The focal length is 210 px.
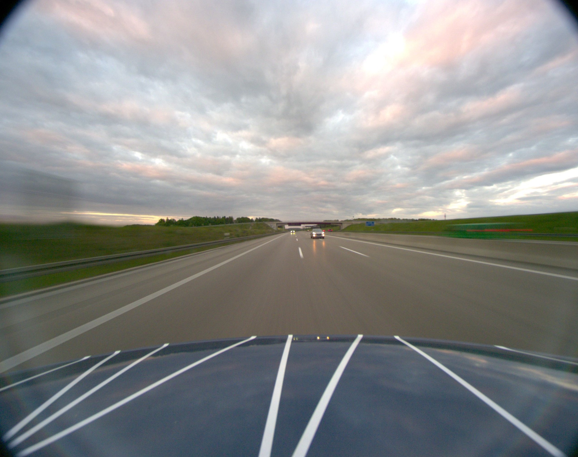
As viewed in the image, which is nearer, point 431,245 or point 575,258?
point 575,258

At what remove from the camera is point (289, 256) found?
1262 centimetres

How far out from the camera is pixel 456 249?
1122cm

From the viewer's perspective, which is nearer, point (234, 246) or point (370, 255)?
point (370, 255)

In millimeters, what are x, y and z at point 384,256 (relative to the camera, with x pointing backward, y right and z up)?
(-11496, 5332, -1590)

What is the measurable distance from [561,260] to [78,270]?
51.6 ft

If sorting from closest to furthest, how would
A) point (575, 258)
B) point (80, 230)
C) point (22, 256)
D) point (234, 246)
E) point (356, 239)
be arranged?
point (575, 258), point (22, 256), point (80, 230), point (234, 246), point (356, 239)

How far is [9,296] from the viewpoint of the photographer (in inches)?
229

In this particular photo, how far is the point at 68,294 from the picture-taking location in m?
5.94

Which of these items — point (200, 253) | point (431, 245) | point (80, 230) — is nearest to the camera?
point (80, 230)

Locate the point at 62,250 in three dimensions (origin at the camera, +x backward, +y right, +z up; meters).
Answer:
(-9.39, -10.16, -0.98)

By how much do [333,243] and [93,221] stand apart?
19348 millimetres

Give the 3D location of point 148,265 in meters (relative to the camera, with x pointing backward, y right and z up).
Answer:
(-10.24, -6.91, -1.80)

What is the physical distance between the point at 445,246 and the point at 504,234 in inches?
327

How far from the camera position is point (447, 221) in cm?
4601

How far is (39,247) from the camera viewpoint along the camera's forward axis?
868cm

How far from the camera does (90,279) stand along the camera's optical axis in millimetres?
7496

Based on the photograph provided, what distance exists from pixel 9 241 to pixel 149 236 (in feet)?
24.5

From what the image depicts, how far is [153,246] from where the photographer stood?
45.9 ft

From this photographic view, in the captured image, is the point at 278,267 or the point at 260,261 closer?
the point at 278,267

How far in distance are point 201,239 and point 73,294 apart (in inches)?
649

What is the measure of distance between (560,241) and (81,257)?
27.6 m

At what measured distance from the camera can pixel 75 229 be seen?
11.2 metres
